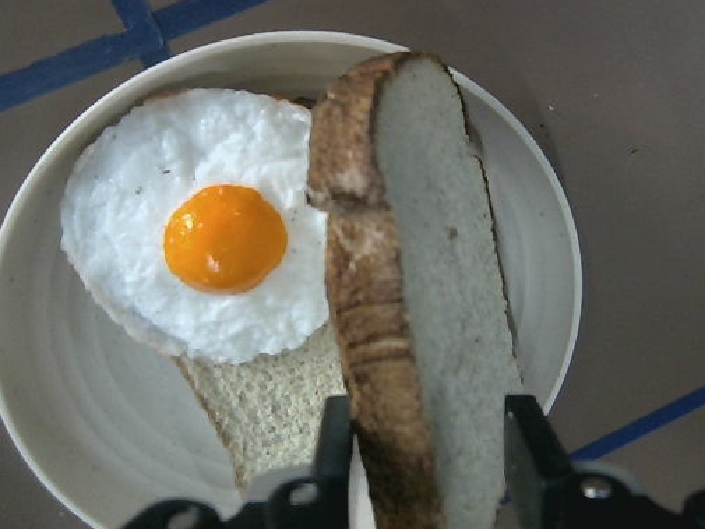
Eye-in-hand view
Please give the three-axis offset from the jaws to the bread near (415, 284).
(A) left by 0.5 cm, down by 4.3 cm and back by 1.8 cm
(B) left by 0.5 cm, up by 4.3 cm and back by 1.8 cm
B
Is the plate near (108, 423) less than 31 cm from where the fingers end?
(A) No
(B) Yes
B
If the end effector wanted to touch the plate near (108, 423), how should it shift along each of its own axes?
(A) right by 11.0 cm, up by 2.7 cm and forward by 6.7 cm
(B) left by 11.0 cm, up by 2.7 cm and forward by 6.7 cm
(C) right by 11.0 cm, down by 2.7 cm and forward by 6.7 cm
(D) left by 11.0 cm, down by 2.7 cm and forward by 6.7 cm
D
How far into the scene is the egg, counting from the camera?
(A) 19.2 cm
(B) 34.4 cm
A
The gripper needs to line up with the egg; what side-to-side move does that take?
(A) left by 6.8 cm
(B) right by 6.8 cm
A
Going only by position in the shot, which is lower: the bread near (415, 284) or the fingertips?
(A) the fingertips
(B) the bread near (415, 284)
A
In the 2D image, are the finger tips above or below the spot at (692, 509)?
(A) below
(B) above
B
